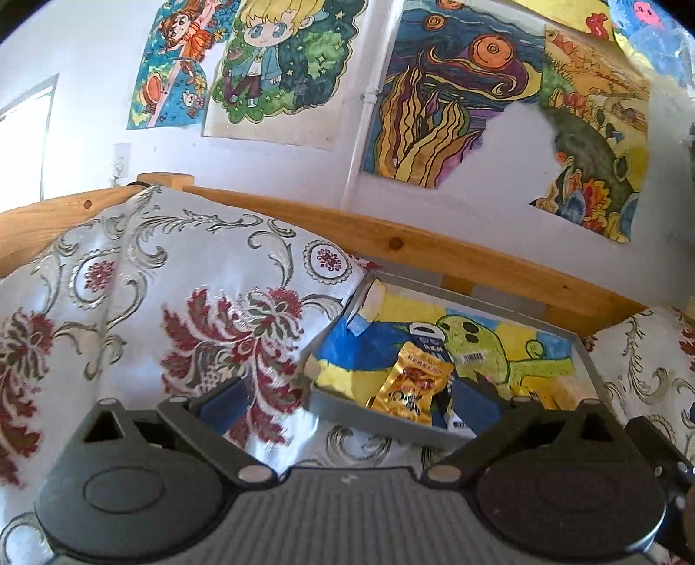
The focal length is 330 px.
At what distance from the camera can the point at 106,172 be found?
576mm

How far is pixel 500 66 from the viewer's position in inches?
15.39

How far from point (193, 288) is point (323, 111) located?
371 mm

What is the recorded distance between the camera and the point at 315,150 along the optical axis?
499mm

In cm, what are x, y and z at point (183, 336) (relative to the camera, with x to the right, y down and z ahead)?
(-15.2, 3.1, 26.4)

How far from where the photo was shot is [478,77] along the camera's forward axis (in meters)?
0.407

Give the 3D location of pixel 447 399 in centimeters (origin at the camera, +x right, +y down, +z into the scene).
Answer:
(9.8, 9.8, 30.6)

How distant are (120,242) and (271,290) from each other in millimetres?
188

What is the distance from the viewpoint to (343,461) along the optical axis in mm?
271

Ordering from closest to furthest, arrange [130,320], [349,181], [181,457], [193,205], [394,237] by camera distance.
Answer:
[181,457], [130,320], [193,205], [394,237], [349,181]

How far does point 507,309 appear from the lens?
470 mm

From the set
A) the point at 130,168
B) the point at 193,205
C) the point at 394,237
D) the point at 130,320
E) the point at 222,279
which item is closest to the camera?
the point at 130,320

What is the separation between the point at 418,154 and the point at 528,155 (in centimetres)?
19.2

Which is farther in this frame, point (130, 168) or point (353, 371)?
point (130, 168)

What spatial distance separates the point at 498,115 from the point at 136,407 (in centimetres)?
60.8

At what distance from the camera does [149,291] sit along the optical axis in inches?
10.28

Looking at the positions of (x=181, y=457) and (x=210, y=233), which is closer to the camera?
(x=181, y=457)

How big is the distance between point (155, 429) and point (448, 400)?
0.285 metres

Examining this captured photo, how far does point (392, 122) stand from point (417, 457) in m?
0.475

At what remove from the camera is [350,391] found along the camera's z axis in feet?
0.930

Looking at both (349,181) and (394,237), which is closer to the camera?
(394,237)

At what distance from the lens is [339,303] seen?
37.4cm

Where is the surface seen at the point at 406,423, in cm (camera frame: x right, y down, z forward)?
(4.8, 10.4, 25.9)
